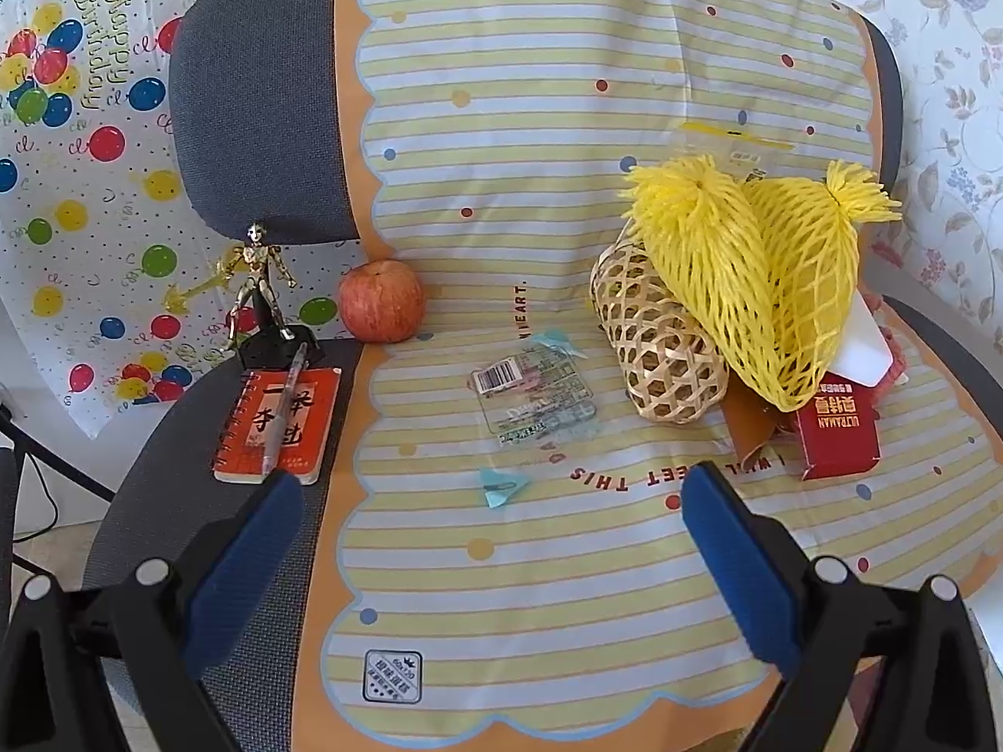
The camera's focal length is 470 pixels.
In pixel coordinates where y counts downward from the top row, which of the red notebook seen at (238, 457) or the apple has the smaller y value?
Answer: The apple.
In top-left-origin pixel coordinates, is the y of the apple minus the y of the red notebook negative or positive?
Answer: Negative.
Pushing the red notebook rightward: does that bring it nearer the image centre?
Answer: Yes.
